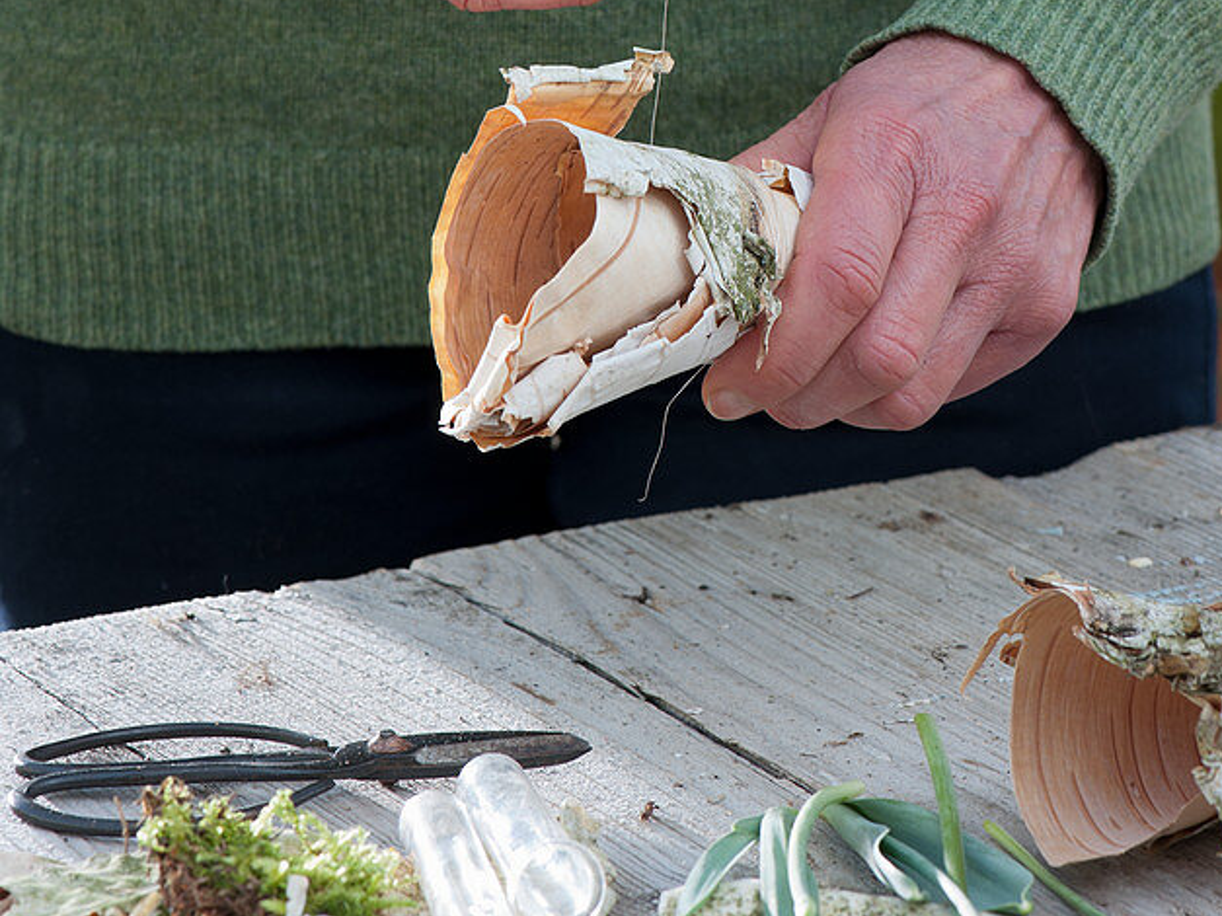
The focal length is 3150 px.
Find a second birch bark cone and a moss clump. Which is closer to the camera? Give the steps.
Second birch bark cone: pixel (591, 254), depth ≈ 89.3 cm
Moss clump: pixel (262, 864), depth ≈ 80.1 cm
Depths: 80.1 < 89.3
Closer to the camera: moss clump
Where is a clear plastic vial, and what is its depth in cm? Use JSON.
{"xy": [468, 903], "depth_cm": 81.9}
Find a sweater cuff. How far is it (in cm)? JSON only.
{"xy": [1069, 24], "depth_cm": 103.1}
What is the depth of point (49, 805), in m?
0.87
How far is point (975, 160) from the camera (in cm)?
99.7
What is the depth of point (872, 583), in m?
1.01
